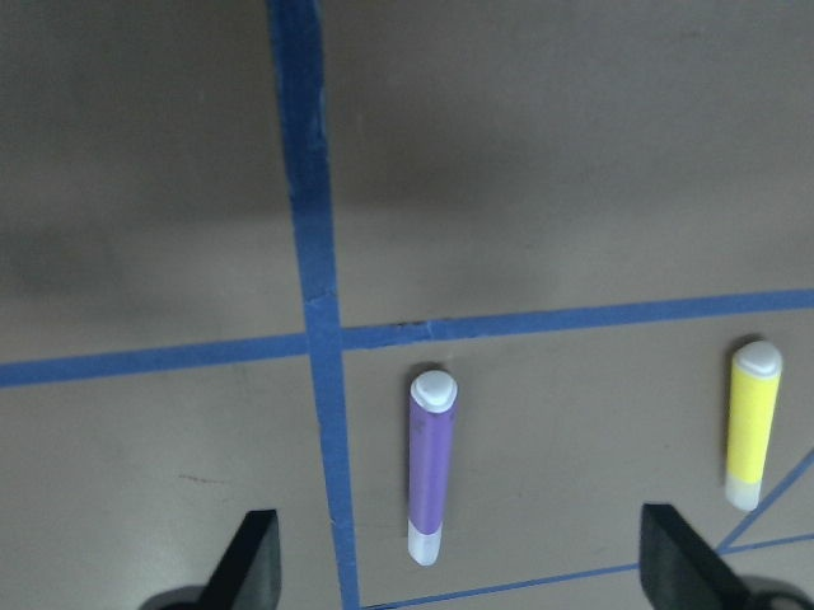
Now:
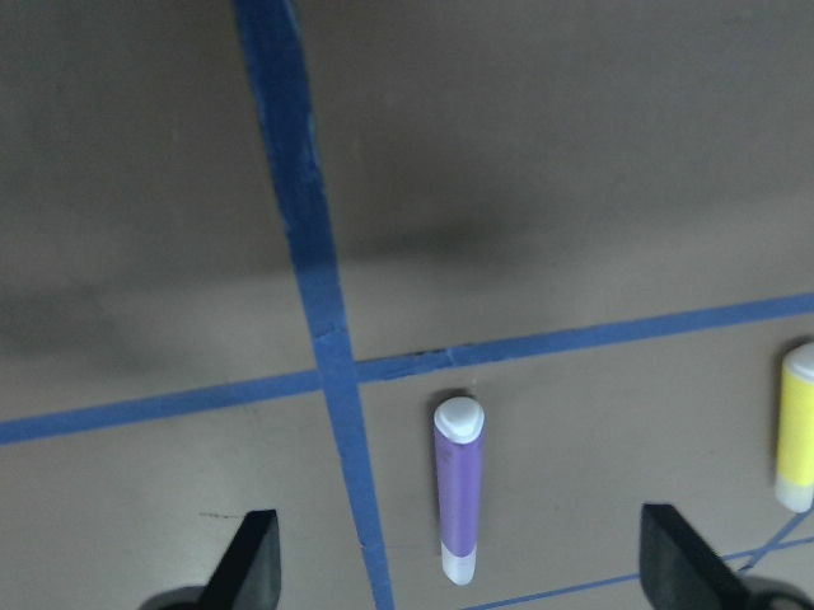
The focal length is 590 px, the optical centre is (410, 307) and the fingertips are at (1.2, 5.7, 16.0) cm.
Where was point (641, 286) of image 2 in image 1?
[607, 273]
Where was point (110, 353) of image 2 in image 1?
[114, 301]
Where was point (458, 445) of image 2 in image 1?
[432, 415]
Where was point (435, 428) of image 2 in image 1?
[411, 399]
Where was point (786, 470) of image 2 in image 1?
[735, 468]
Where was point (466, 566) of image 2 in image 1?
[431, 545]
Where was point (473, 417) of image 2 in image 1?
[447, 389]
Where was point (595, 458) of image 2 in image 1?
[558, 444]
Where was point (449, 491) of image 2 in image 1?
[420, 462]
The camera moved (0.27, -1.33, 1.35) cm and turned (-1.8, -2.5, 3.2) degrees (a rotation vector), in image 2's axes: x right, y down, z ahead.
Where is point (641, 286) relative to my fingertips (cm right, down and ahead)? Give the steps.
In image 1: (607, 273)
Lens distortion: small
Without the rotation = (607, 273) rotated by (1.8, 2.5, -3.2) degrees = (634, 242)
Disparity in y = 242 − 286 = -44 px
Pixels from centre = 242 − 307 = -65 px
Depth = (focal length × move down − pixels from centre × move ahead) / disparity = (590 × (-1.33) − (-65) × 1.35) / (-44) = (-784.7 − (-87.75)) / (-44) = -696.95 / (-44) = 15.8 cm
Right of the camera = (x − centre x) × depth / focal length = (641 − 410) × 15.8 / 590 = 6.2 cm
Down from the camera = (y − centre y) × depth / focal length = (286 − 307) × 15.8 / 590 = -0.6 cm
From the fingertips = (right, down, depth) − fingertips = (6.2, -0.6, 15.8) − (1.2, 5.7, 16.0) = (5.0, -6.3, -0.2) cm
Is that point where the fingertips would close? no
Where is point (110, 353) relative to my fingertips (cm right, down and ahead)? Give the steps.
In image 1: (114, 301)
Lens distortion: small
Without the rotation = (114, 301) rotated by (1.8, 2.5, -3.2) degrees = (145, 298)
Disparity in y = 298 − 353 = -55 px
Pixels from centre = 298 − 307 = -9 px
Depth = (focal length × move down − pixels from centre × move ahead) / disparity = (590 × (-1.33) − (-9) × 1.35) / (-55) = (-784.7 − (-12.15)) / (-55) = -772.55 / (-55) = 14.0 cm
Right of the camera = (x − centre x) × depth / focal length = (110 − 410) × 14.0 / 590 = -7.1 cm
Down from the camera = (y − centre y) × depth / focal length = (353 − 307) × 14.0 / 590 = 1.1 cm
From the fingertips = (right, down, depth) − fingertips = (-7.1, 1.1, 14.0) − (1.2, 5.7, 16.0) = (-8.3, -4.6, -2.0) cm
Is that point where the fingertips would close? no
